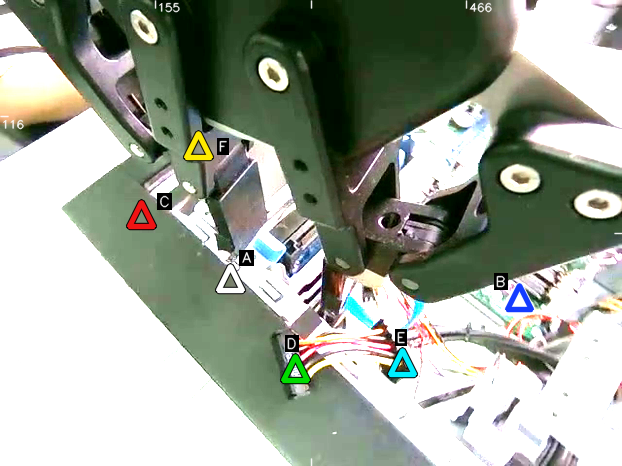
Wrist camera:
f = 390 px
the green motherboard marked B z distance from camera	34.1 cm.
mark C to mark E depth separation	3.2 cm.
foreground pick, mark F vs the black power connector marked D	Mark F.
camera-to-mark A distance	17.5 cm.
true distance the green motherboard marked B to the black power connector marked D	27.1 cm.
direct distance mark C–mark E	14.0 cm.
